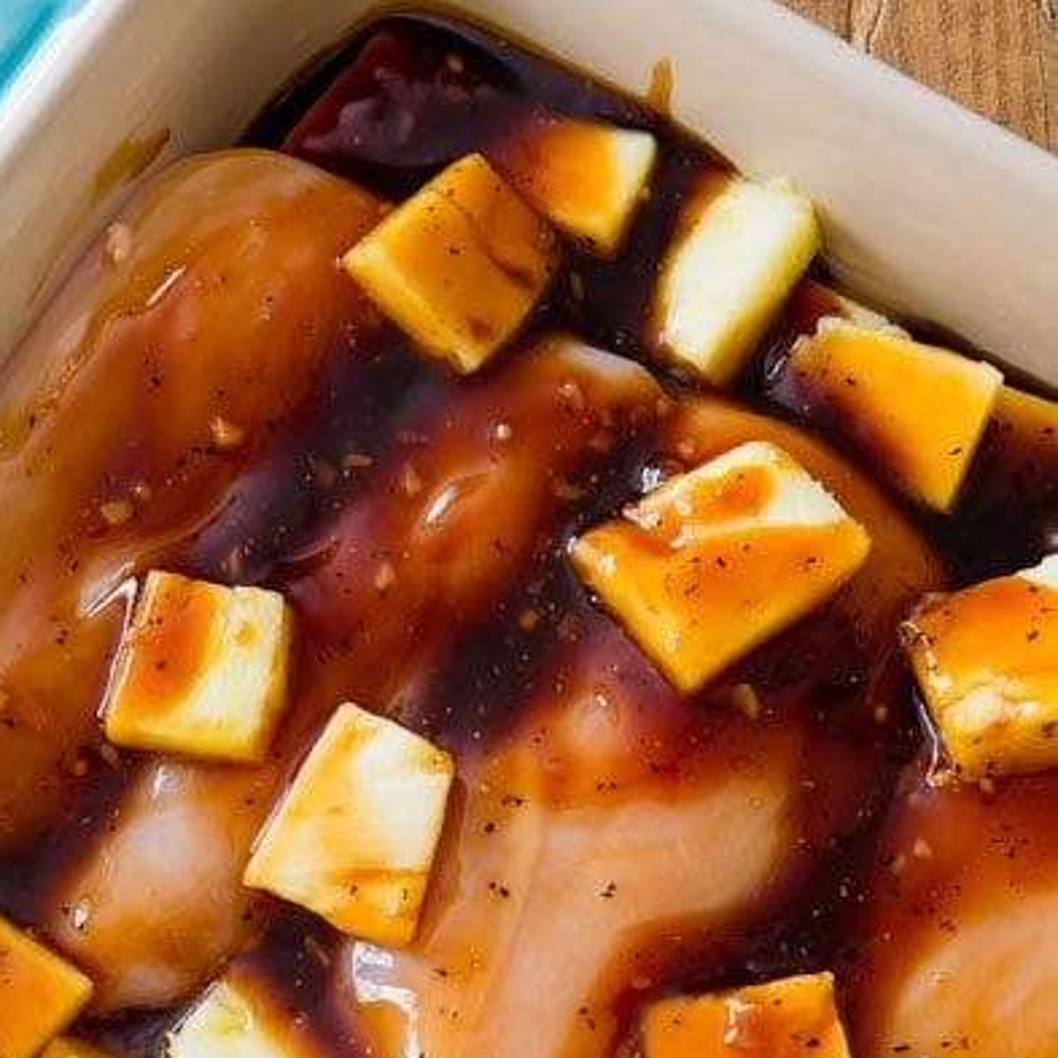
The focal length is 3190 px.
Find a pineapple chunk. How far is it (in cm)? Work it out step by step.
Pixel: (722, 561)
Opposite edges: (609, 609), (841, 507)
Size in the image = sqrt((841 - 609)^2 + (609 - 507)^2) = 253 px
Actual size ≈ 4.2 cm
Depth = focal length * actual size / size in the image = 3190 * 4.2 / 253 = 53.0 cm
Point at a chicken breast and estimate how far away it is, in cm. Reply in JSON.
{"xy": [612, 913], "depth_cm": 53.0}
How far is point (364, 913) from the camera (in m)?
0.532
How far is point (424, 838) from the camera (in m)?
0.530
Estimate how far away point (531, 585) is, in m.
0.543
